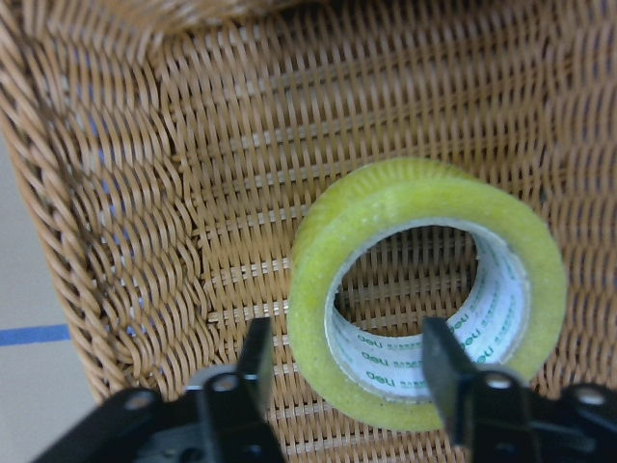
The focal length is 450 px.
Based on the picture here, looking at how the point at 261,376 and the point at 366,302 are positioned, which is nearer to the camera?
the point at 261,376

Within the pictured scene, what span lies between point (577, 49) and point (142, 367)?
22.2cm

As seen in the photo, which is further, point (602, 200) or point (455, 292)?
point (455, 292)

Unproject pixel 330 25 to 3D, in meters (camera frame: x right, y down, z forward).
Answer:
(0.006, -0.087, 0.191)

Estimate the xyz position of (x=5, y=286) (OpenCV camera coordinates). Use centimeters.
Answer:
(-16.1, 2.9, 23.2)

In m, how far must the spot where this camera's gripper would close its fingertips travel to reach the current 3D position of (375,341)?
0.070

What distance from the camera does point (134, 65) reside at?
191 millimetres

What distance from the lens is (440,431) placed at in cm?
25.4

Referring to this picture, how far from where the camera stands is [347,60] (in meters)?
0.195

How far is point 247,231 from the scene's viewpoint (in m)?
0.216

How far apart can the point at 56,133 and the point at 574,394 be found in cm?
17.7

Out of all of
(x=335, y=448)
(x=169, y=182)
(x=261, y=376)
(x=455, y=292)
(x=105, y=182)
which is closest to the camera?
(x=261, y=376)

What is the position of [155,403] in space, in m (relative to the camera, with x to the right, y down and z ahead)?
(-0.036, 0.039, 0.101)

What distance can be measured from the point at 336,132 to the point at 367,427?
161mm

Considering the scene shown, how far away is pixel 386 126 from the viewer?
20.5 cm

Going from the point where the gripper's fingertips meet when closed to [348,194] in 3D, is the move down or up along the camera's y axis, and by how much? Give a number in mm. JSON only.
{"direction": "up", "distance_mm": 52}

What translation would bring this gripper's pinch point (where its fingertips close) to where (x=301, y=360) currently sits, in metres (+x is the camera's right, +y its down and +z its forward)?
(-0.017, 0.012, 0.015)

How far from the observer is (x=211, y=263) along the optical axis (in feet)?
0.723

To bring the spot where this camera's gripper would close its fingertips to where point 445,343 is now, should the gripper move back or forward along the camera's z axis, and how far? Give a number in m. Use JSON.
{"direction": "back", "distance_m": 0.030}

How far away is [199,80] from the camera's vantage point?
0.197 metres

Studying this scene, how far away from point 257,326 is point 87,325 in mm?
76

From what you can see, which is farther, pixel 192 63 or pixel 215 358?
pixel 215 358

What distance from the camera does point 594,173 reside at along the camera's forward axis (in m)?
0.190

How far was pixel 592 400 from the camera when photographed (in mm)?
98

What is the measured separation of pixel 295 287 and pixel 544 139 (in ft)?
0.437

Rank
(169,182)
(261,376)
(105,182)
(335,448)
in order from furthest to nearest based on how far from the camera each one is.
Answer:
(335,448), (169,182), (105,182), (261,376)

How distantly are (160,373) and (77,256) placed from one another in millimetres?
64
